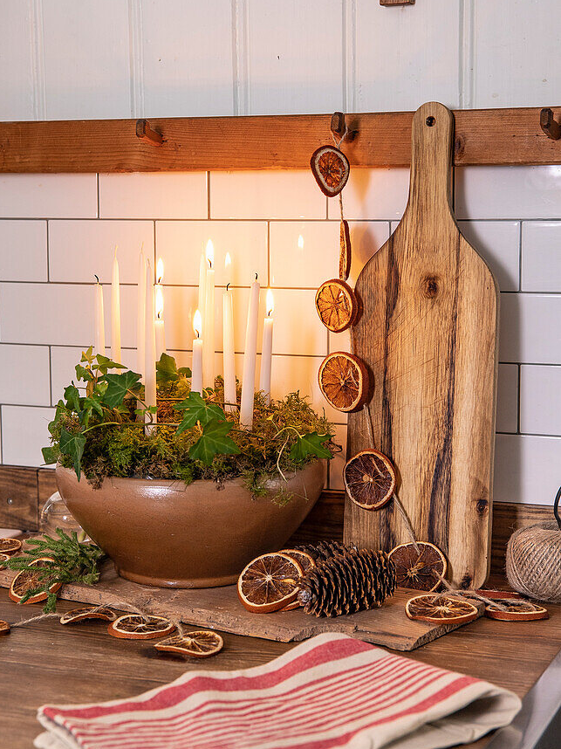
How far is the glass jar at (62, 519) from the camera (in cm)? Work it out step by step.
Edges: (56, 491), (90, 541)
Actual size ≈ 7.9 cm
Size in pixels = √((90 - 56)² + (541 - 491)²) = 60 px
Focal length ≈ 960 px
Distance from the camera = focal length × actual size / size in pixels = 960 × 7.9 / 60 = 126.4 cm
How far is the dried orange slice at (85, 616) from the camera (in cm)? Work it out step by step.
Edges: (60, 617), (119, 615)
Actual size ≈ 6.3 cm
Size in pixels = √((119 - 60)² + (617 - 615)²) = 59 px
Distance from the camera = focal length × actual size / size in pixels = 960 × 6.3 / 59 = 102.5 cm
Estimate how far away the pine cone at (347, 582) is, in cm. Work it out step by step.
Edges: (299, 590), (396, 574)
Actual size ≈ 10.3 cm
Size in pixels = √((396 - 299)² + (590 - 574)²) = 98 px
Distance from the camera = focal length × actual size / size in pixels = 960 × 10.3 / 98 = 100.9 cm
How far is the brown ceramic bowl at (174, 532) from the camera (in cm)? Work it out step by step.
Edges: (58, 489), (323, 485)
Actual size ≈ 28.9 cm
Size in pixels = √((323 - 58)² + (489 - 485)²) = 265 px
Distance from the camera = focal length × actual size / size in pixels = 960 × 28.9 / 265 = 104.7 cm
